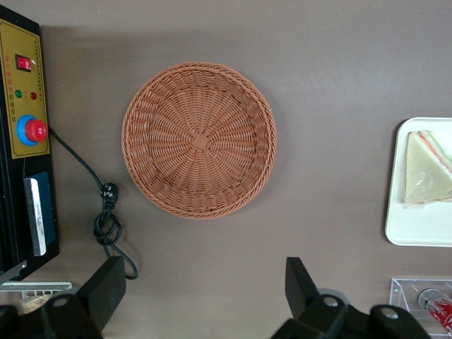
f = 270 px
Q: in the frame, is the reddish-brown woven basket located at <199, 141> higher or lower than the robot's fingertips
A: higher
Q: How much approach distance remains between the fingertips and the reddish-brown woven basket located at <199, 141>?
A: about 40.5 cm
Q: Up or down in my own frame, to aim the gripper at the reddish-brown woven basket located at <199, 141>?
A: up
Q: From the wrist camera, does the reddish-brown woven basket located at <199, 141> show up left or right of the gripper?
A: left
